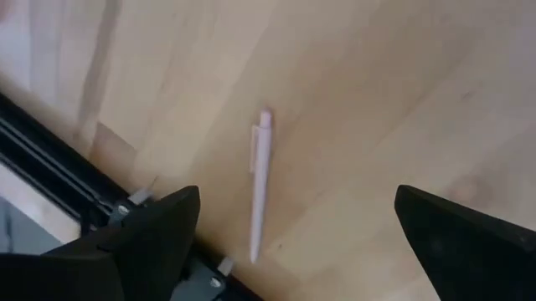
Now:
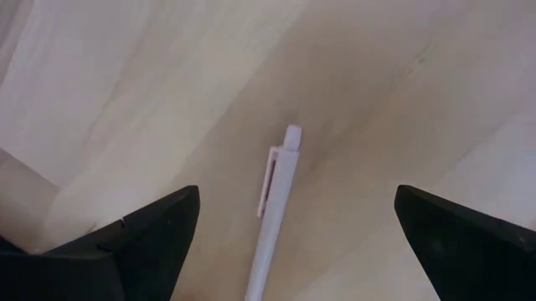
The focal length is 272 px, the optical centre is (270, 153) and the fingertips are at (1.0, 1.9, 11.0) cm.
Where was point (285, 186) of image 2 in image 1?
[265, 152]
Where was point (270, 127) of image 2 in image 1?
[252, 110]
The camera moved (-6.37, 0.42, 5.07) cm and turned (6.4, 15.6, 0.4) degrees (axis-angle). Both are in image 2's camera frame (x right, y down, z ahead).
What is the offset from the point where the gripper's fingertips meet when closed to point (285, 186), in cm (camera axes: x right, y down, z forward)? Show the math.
In image 1: (265, 152)
Lens distortion: small
Corrected for the turn = (265, 152) rotated by (-6.4, -15.6, -0.4) degrees = (188, 184)
Shift in x = 188 − 285 = -97 px
Pixels from centre = 188 − 270 = -82 px
Depth = (focal length × move right − pixels from centre × move ahead) / shift = (272 × (-6.37) − (-82) × 5.07) / (-97) = (-1732.64 − (-415.74)) / (-97) = -1316.9 / (-97) = 13.6 cm
Right of the camera = (x − centre x) × depth / focal length = (285 − 270) × 13.6 / 272 = 0.8 cm
Down from the camera = (y − centre y) × depth / focal length = (186 − 153) × 13.6 / 272 = 1.7 cm
From the fingertips = (right, down, depth) − fingertips = (0.8, 1.7, 13.6) − (1.0, 1.9, 11.0) = (-0.2, -0.2, 2.6) cm
If I closed now, would that point be between the fingertips? no
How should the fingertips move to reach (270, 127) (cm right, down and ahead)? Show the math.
In image 1: (252, 110)
Lens distortion: small
Corrected for the turn = (252, 110) rotated by (-6.4, -15.6, -0.4) degrees = (175, 140)
Shift in x = 175 − 270 = -95 px
Pixels from centre = 175 − 270 = -95 px
Depth = (focal length × move right − pixels from centre × move ahead) / shift = (272 × (-6.37) − (-95) × 5.07) / (-95) = (-1732.64 − (-481.65)) / (-95) = -1250.99 / (-95) = 13.2 cm
Right of the camera = (x − centre x) × depth / focal length = (270 − 270) × 13.2 / 272 = 0.0 cm
Down from the camera = (y − centre y) × depth / focal length = (127 − 153) × 13.2 / 272 = -1.3 cm
From the fingertips = (right, down, depth) − fingertips = (0.0, -1.3, 13.2) − (1.0, 1.9, 11.0) = (-1.0, -3.2, 2.2) cm
If I closed now, would that point be between the fingertips? no
